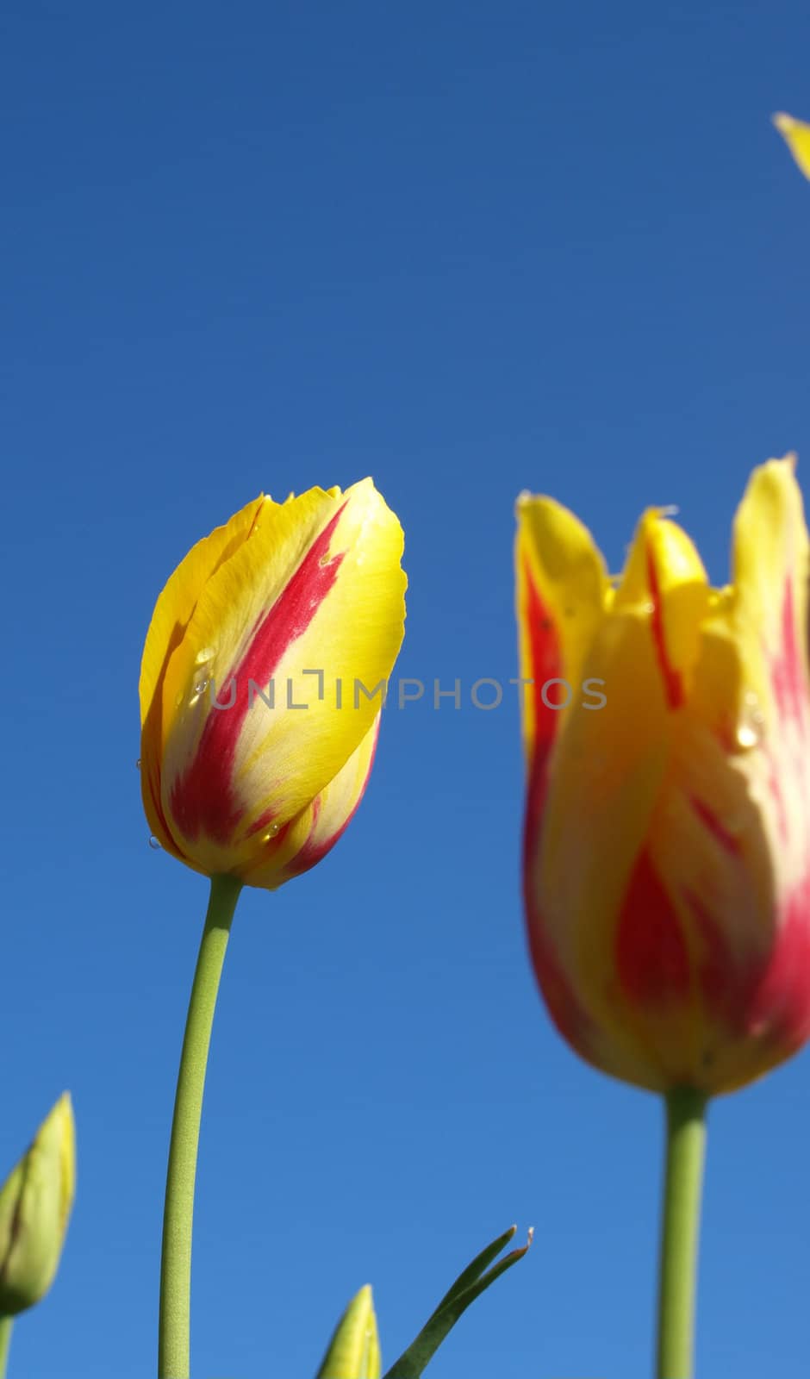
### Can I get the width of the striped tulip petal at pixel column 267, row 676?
3.4 cm

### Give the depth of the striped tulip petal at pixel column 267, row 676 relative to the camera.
31.5 cm

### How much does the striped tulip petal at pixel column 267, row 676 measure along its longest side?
5.6 cm

